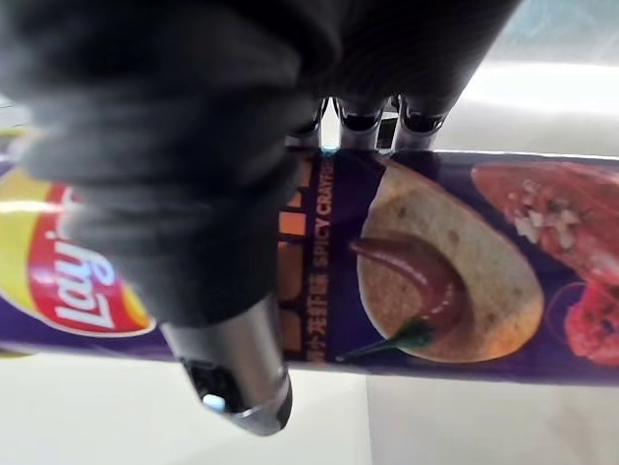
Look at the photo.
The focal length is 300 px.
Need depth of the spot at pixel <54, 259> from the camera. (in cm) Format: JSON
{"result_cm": 8.2}
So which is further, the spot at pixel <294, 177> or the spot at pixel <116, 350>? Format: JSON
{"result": "spot at pixel <116, 350>"}
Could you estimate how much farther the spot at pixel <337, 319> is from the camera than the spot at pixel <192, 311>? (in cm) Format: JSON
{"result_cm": 2.5}
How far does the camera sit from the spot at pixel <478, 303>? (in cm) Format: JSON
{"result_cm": 8.3}
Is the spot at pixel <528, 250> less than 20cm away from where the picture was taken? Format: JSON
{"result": true}
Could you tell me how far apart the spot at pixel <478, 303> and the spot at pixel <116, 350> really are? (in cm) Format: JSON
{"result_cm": 10.9}
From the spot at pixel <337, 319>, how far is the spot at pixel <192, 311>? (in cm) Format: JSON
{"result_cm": 4.1}
